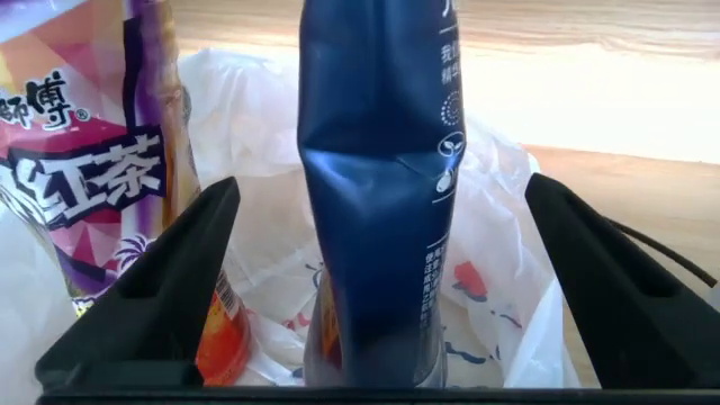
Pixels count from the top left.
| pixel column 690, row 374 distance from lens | 63 millimetres |
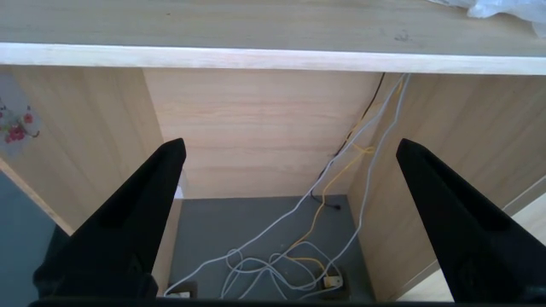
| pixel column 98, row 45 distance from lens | 232 millimetres |
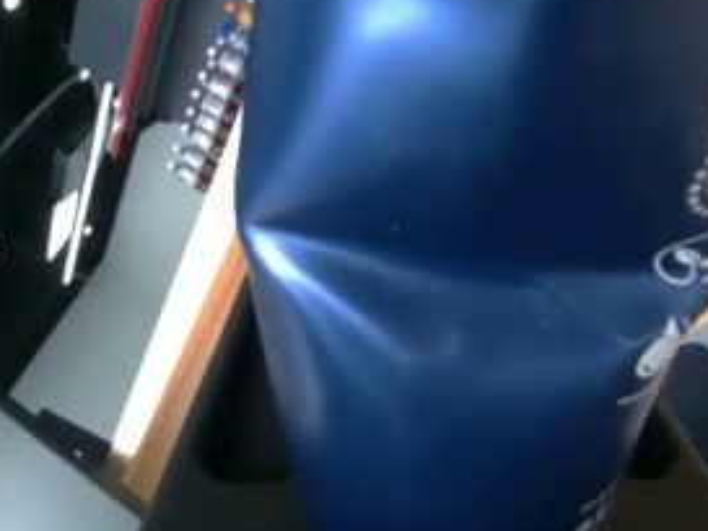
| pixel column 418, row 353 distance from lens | 54 millimetres |
